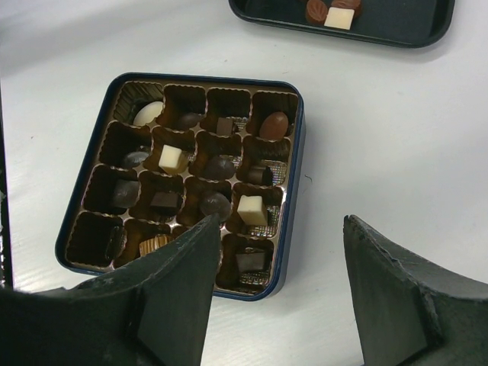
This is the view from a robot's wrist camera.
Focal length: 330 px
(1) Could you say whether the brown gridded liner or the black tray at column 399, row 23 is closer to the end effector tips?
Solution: The brown gridded liner
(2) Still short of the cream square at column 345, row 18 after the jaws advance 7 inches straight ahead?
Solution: Yes
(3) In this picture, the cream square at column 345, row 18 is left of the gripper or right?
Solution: Right
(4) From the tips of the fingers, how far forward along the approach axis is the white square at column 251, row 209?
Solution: Approximately 3.0 inches
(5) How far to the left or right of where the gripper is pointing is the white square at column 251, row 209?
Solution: Left by 1.0 inches
